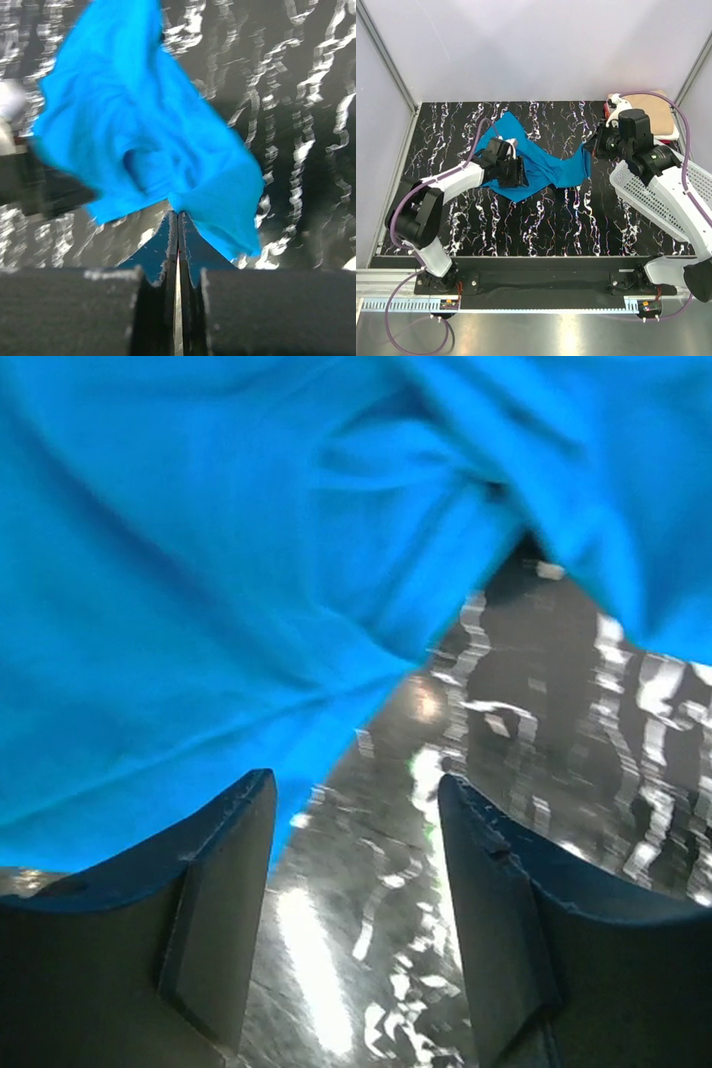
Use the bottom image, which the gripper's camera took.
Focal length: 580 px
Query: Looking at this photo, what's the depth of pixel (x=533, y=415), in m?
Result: 0.163
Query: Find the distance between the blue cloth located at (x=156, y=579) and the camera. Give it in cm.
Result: 14.8
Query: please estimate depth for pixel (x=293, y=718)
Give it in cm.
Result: 18.9
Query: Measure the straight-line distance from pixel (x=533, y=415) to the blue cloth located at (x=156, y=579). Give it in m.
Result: 0.114
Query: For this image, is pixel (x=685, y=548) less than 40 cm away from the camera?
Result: yes
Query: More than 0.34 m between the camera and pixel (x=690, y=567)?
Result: no
